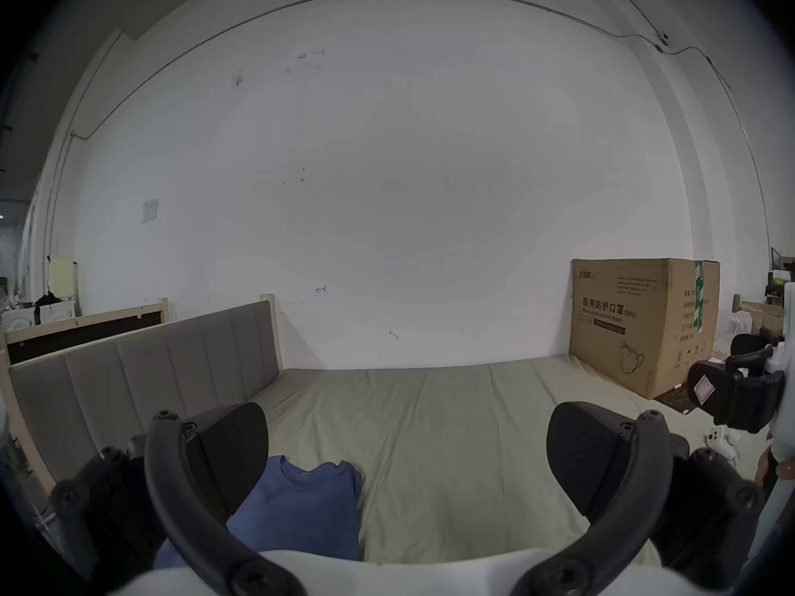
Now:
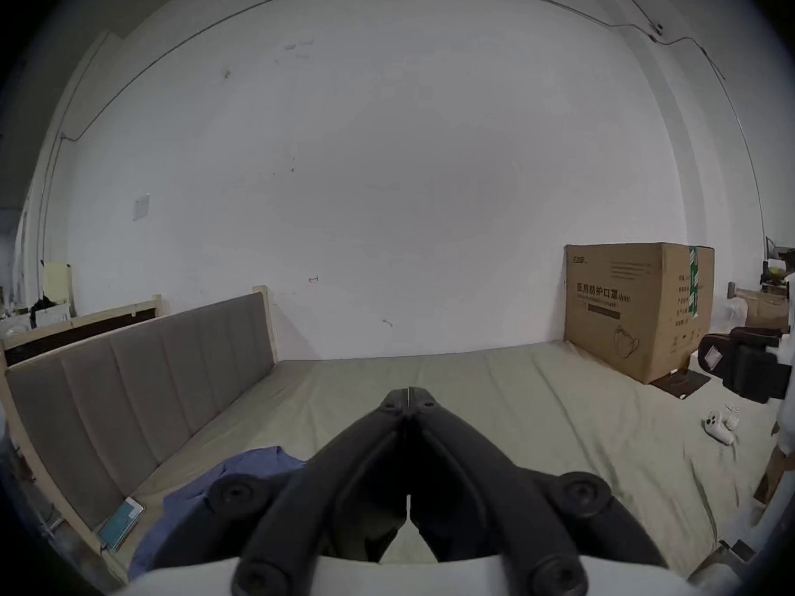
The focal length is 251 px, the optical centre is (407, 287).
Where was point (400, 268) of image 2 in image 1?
[407, 280]
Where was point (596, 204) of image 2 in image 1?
[603, 218]
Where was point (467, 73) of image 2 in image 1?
[476, 85]
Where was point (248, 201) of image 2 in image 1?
[257, 209]
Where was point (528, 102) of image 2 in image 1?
[536, 115]
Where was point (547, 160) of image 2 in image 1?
[555, 174]
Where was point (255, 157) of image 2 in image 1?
[265, 165]
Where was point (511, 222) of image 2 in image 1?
[519, 236]
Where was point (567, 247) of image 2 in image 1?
[574, 261]
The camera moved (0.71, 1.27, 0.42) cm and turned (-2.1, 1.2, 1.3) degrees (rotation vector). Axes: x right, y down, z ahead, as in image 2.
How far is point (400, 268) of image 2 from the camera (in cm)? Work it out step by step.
Same point in image 1: (407, 280)
Lens distortion: small
Without the rotation = (407, 280) rotated by (2.1, -1.2, -1.3) degrees = (401, 271)
Disparity in y = 271 - 268 = 3 px, too small to triangulate
Depth by eye ~ 110.9 cm
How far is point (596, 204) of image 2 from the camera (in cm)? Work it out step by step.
Same point in image 1: (603, 218)
Lens distortion: too large to triangulate
Depth by eye ~ 107.8 cm
